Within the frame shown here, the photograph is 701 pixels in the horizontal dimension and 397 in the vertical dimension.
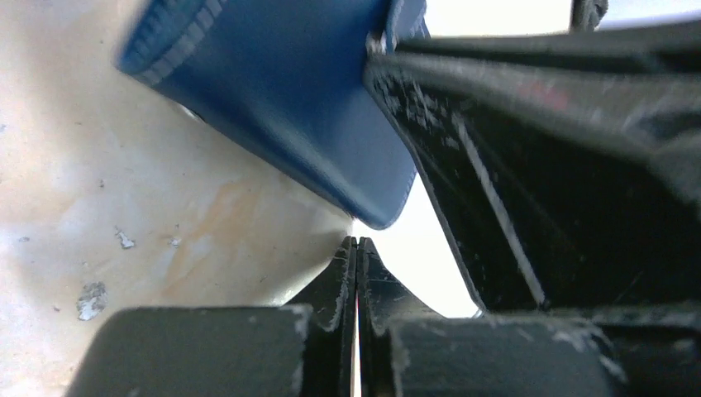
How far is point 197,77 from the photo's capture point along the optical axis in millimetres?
71

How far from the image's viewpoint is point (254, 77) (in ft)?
0.259

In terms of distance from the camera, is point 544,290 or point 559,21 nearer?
point 544,290

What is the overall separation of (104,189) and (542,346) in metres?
0.085

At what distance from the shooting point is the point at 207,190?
9.5 centimetres

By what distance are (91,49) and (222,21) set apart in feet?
0.084

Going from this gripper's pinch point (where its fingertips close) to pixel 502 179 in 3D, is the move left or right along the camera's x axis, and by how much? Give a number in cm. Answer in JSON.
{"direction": "right", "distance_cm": 3.3}

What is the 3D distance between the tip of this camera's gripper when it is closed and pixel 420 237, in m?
0.068

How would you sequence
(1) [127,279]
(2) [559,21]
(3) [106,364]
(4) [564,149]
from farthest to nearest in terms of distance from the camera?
1. (2) [559,21]
2. (1) [127,279]
3. (4) [564,149]
4. (3) [106,364]

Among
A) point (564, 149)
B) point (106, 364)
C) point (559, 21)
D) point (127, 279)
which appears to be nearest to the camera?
point (106, 364)

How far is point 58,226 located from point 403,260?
0.156 m

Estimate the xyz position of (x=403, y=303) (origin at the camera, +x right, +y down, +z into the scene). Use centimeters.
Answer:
(1.1, 2.4, 8.2)

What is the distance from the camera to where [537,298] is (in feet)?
0.253

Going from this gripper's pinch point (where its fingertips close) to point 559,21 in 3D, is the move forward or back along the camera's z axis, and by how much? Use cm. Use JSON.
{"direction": "forward", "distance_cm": 16.6}

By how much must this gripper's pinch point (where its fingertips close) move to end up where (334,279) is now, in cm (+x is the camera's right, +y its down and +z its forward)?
(-0.6, 0.3, -5.1)

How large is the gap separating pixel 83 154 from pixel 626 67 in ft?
0.357

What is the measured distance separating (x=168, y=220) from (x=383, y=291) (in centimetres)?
5.7

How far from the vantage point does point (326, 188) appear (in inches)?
4.41

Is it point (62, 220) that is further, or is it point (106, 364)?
point (62, 220)

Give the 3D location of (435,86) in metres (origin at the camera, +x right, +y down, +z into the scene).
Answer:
(0.019, -0.026, 0.084)

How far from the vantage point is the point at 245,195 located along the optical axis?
0.344 feet

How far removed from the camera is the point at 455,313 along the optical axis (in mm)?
302

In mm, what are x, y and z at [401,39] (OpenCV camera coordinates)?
(13, -47, 105)

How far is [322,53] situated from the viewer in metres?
0.092

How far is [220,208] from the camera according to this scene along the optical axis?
0.326ft

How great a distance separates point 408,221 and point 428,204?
2.1cm

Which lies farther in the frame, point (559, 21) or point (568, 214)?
point (559, 21)
